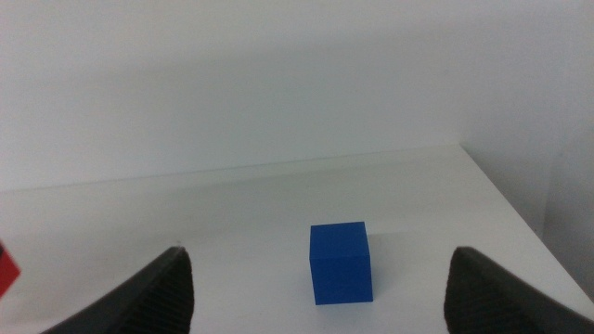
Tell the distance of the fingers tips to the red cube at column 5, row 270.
0.347 m.
